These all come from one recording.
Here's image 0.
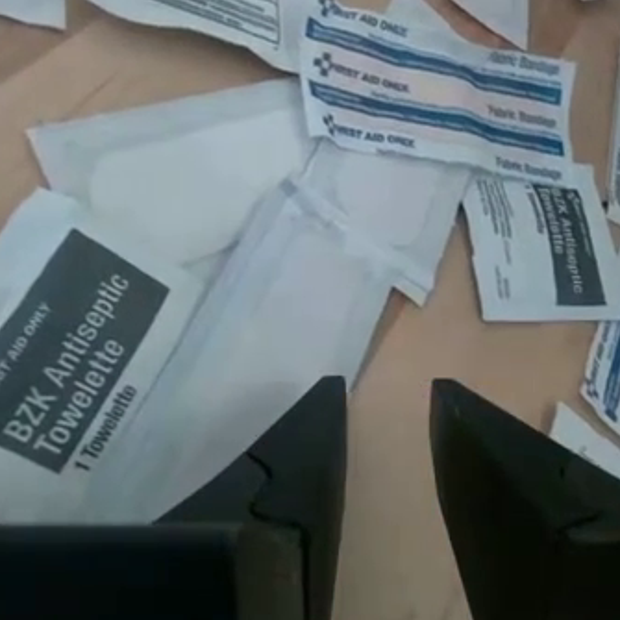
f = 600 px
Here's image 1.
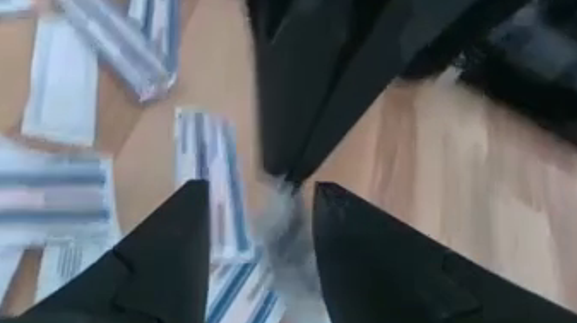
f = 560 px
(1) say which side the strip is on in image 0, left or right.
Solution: right
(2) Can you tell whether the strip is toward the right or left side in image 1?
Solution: left
